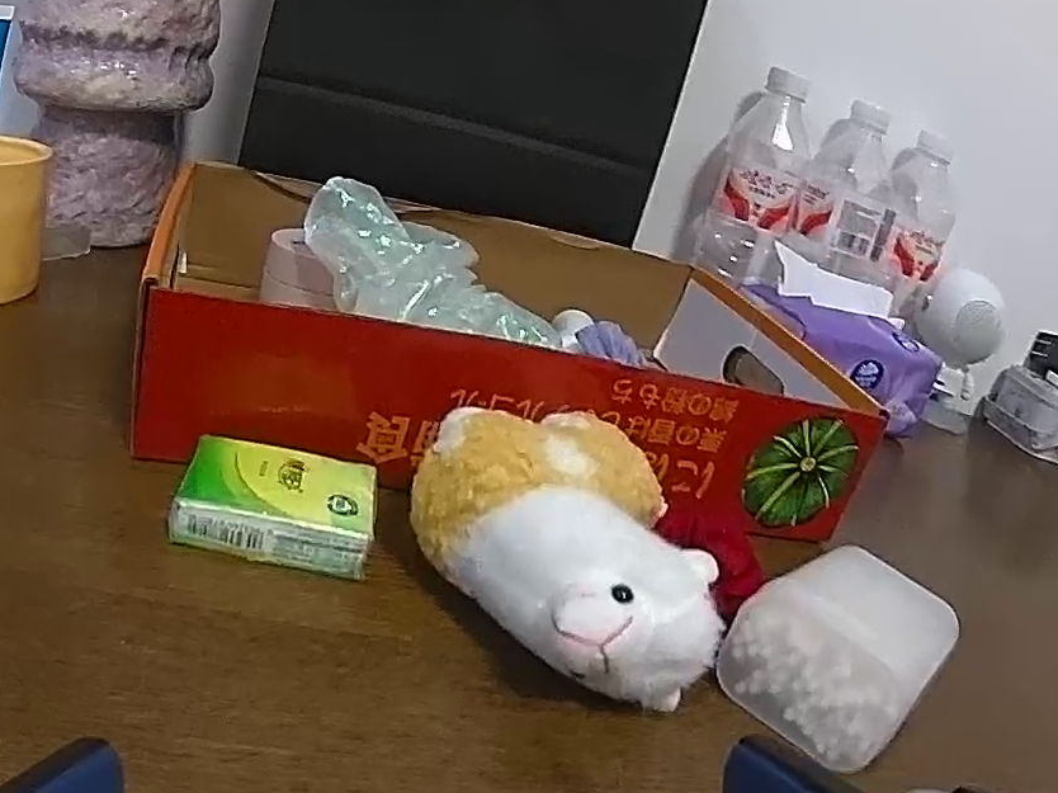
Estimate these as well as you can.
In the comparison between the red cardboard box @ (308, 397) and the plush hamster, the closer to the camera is the plush hamster.
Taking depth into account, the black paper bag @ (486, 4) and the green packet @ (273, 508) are 372 millimetres apart.
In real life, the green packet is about 68 millimetres long.
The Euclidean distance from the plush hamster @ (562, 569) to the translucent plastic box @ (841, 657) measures 97 millimetres.
